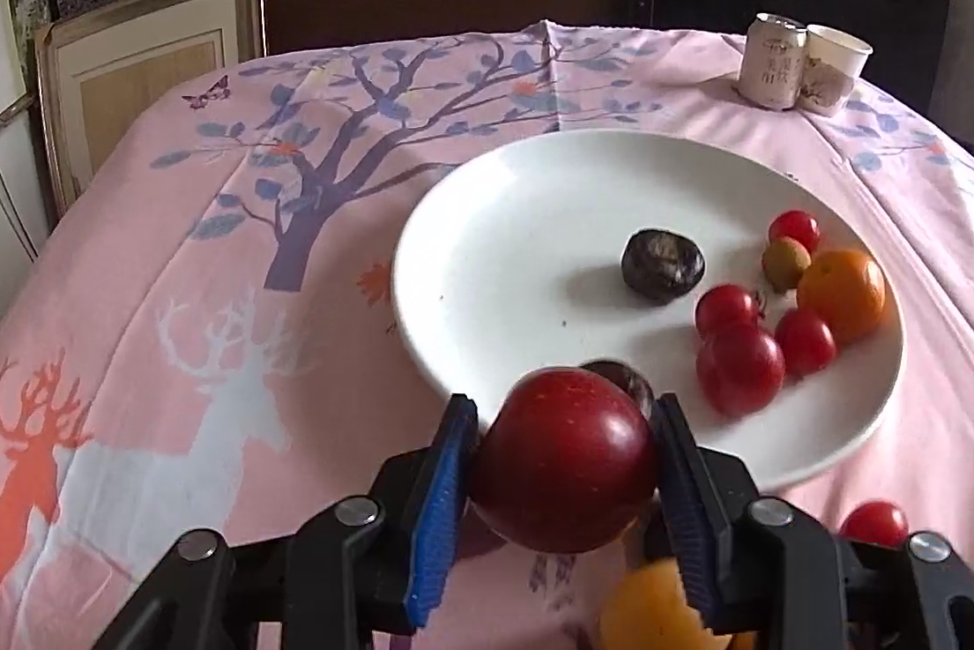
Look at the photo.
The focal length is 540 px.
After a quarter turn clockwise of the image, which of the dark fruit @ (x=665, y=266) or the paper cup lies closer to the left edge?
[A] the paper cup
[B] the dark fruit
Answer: B
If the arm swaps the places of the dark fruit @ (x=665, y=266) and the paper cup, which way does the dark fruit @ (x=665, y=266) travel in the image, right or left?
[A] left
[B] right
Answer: B
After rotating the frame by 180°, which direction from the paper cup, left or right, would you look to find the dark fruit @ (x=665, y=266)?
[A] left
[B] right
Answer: B
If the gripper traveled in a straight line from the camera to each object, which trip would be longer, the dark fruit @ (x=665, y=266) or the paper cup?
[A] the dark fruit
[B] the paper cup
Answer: B
